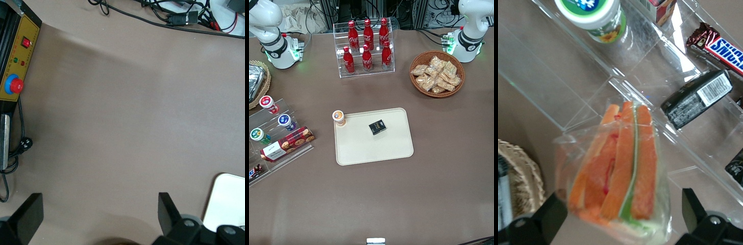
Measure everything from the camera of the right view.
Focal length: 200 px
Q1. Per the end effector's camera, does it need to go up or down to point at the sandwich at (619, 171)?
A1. Needs to go up.

